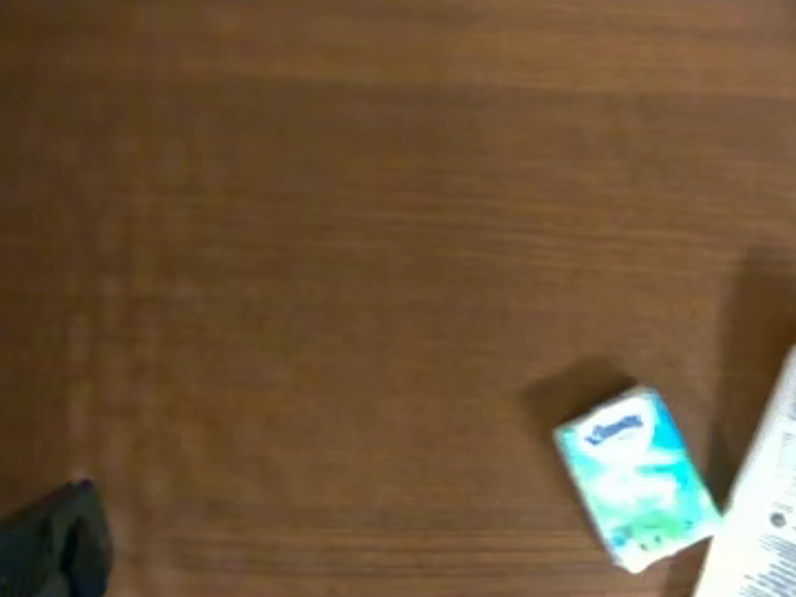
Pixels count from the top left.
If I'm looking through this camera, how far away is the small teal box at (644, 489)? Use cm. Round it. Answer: 34 cm.
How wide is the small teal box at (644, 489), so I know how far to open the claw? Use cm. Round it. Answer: 5 cm.
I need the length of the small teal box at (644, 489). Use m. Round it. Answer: 0.07 m.
